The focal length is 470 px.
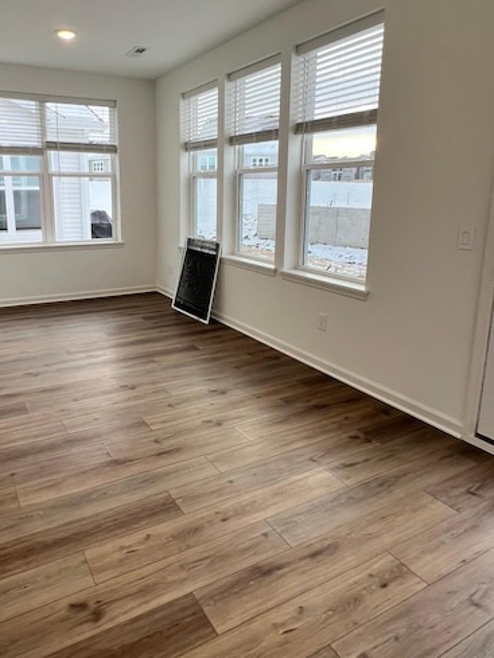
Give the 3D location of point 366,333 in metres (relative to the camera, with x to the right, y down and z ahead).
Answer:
(0.77, 0.01, 3.33)

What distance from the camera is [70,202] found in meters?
5.33

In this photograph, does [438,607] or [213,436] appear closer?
[438,607]

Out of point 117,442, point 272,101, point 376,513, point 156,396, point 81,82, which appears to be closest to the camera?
point 376,513

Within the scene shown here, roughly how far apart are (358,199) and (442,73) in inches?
37.1

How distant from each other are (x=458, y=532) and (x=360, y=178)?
7.18 ft

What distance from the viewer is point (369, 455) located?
266cm

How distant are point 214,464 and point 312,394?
108 cm

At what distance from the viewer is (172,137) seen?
521 centimetres

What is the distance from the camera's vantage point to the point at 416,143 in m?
2.78

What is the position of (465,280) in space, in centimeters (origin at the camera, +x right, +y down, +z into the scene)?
(114, -28, 270)

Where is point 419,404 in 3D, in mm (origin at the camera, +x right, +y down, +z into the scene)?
(1001, 428, 3068)

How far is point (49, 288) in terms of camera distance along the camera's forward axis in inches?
213

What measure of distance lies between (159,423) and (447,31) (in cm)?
266

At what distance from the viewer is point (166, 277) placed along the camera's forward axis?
233 inches

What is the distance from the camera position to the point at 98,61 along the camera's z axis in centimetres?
455

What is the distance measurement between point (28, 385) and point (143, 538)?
1746 mm

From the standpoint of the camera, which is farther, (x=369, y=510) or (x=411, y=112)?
(x=411, y=112)

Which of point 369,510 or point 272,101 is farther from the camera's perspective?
point 272,101

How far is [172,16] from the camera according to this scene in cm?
345

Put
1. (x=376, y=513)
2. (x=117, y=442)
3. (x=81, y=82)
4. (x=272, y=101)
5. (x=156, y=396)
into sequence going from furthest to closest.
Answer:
(x=81, y=82) > (x=272, y=101) > (x=156, y=396) > (x=117, y=442) > (x=376, y=513)

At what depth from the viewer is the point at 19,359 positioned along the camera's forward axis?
3.64m

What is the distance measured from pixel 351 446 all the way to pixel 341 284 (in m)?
1.21
